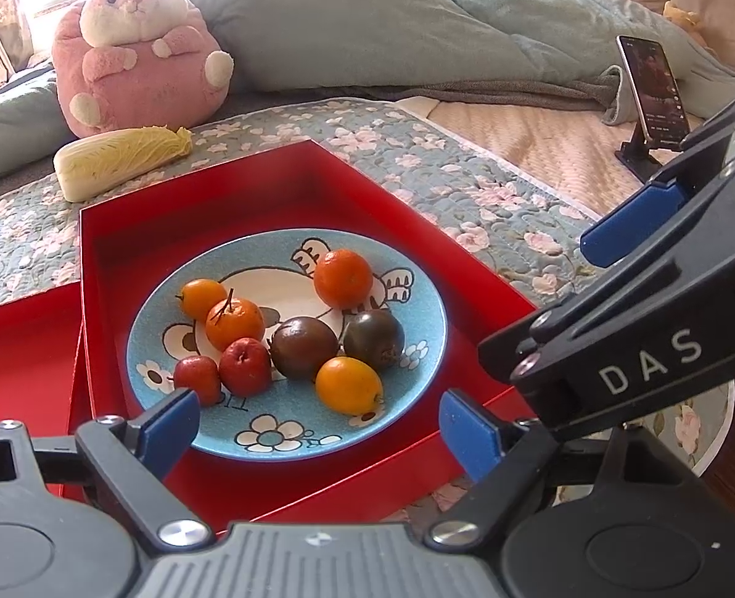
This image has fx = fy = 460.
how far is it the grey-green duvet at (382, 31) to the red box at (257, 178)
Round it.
49 cm
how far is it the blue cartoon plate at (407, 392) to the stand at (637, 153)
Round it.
53 cm
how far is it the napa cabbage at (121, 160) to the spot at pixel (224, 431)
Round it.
46 cm
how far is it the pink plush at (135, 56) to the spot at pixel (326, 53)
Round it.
34 cm
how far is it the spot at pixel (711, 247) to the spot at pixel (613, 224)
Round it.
12 cm
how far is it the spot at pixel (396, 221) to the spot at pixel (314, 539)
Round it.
30 cm
